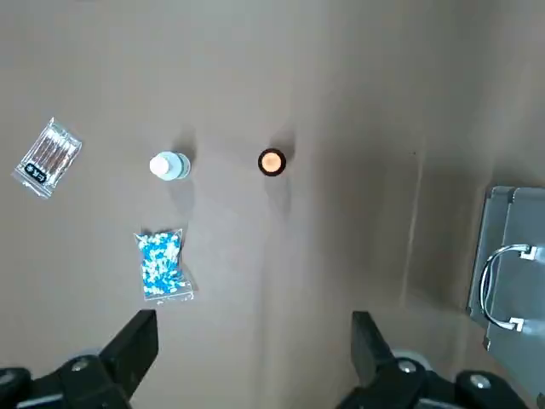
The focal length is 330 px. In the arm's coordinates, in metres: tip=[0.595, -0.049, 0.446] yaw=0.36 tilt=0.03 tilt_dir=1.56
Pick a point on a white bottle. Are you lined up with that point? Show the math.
White bottle: at (169, 165)
Spot straight below the gripper: (271, 212)
Gap right in the picture ≈ -0.156 m
Gap up in the picture ≈ 0.083 m
Picture right, in the arm's axes = (cos(yaw), sin(yaw)) = (cos(0.36), sin(0.36)) = (0.936, 0.352)
Picture up, in the arm's axes = (-sin(yaw), cos(yaw)) = (-0.352, 0.936)
Move = gap right × picture right + gap up × picture up = -0.156 × (0.936, 0.352) + 0.083 × (-0.352, 0.936) = (-0.175, 0.023) m
New position = tip + move = (0.595, -0.049) + (-0.175, 0.023) = (0.420, -0.026) m
Length of the move = √((-0.175)² + 0.023²) = 0.177 m
Lined up (within 0.02 m)? 0.177 ≥ 0.02, so no
